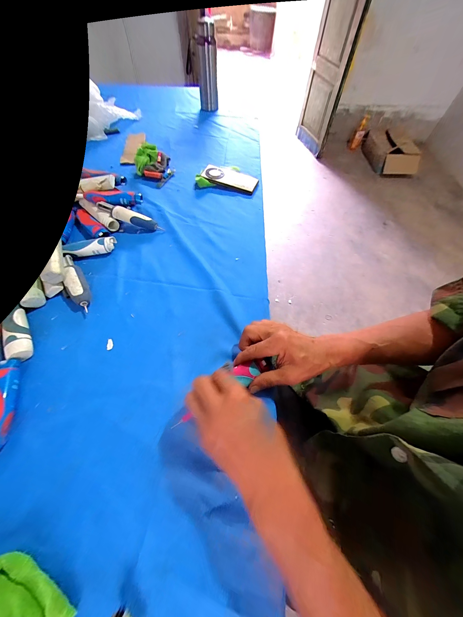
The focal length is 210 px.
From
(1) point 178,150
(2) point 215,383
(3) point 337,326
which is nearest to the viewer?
(2) point 215,383

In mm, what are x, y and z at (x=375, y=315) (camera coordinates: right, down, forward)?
(745, 38, 1093)

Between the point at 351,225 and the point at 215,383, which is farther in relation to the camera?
the point at 351,225

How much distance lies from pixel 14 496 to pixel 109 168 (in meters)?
0.789

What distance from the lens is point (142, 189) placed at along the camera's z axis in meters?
0.605

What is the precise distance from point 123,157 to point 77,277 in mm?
538

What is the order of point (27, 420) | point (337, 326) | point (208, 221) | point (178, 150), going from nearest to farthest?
point (27, 420), point (208, 221), point (178, 150), point (337, 326)

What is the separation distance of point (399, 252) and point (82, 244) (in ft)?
5.219

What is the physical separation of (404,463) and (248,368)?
0.657ft

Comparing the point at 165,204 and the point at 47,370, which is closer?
the point at 47,370

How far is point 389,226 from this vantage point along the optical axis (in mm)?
1375

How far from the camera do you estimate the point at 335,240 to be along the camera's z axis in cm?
136.9

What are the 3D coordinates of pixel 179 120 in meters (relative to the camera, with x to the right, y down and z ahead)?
(-0.215, -0.773, 0.870)

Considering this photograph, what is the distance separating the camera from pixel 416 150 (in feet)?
5.117

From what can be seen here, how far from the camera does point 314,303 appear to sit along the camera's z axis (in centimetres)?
114.3

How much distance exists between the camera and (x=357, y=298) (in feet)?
3.841

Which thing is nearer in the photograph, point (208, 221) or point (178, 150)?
point (208, 221)

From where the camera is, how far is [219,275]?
1.464 ft

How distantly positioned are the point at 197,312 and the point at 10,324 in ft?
1.008

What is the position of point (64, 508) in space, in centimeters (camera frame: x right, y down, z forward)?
(-20.5, 24.6, 26.0)

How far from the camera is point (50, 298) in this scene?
40.8 cm

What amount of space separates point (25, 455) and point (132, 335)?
0.202m

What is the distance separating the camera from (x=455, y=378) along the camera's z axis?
237 mm
